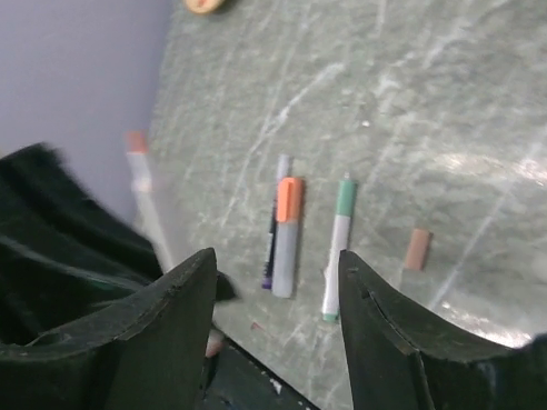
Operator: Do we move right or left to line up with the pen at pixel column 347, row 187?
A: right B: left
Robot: A: right
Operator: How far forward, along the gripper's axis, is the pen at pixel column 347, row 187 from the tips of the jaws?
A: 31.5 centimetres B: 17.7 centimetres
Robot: B: 17.7 centimetres
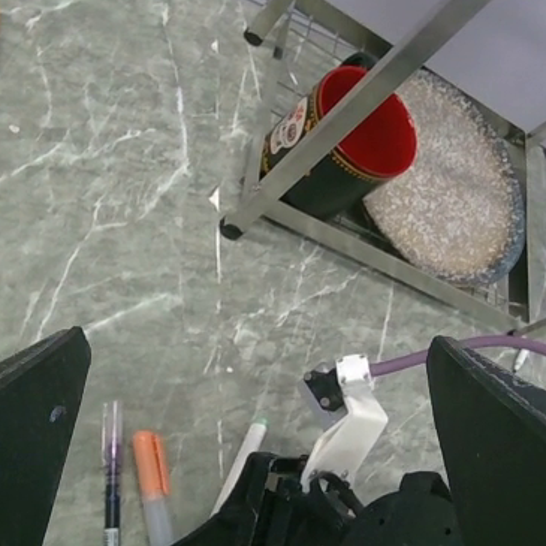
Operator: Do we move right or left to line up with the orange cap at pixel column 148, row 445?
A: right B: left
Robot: B: left
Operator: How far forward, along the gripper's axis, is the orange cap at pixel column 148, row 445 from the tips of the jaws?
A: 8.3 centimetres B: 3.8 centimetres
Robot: A: 8.3 centimetres
